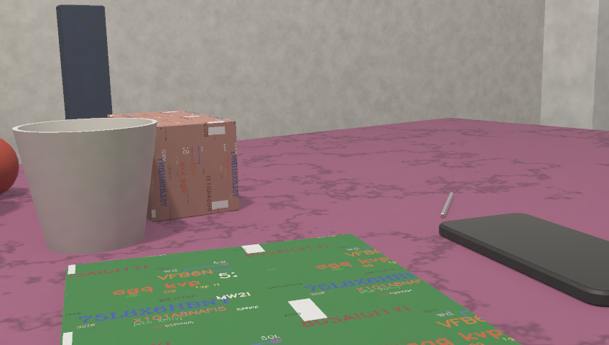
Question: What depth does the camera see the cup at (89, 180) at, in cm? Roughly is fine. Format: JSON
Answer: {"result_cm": 41}

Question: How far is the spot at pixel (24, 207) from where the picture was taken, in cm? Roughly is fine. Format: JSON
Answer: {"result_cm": 56}

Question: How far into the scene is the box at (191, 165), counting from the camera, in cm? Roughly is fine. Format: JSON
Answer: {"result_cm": 51}

